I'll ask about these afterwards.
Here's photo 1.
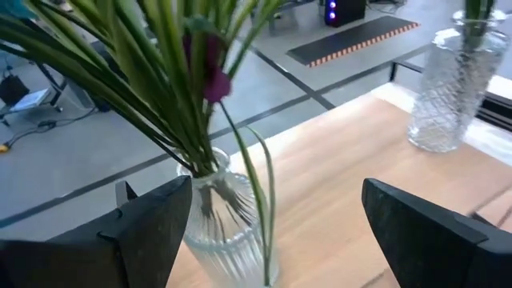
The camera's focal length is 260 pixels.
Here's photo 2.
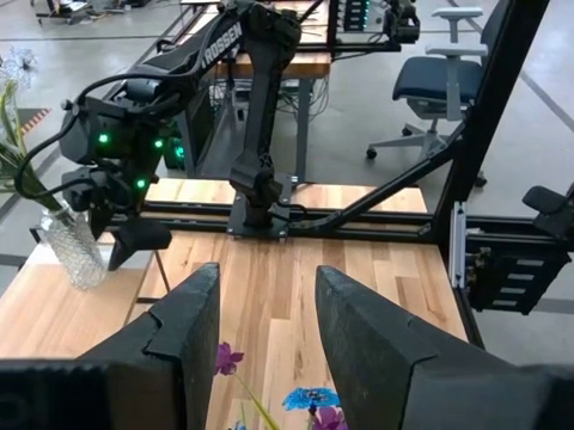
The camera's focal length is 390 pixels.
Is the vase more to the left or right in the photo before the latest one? right
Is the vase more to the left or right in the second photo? left
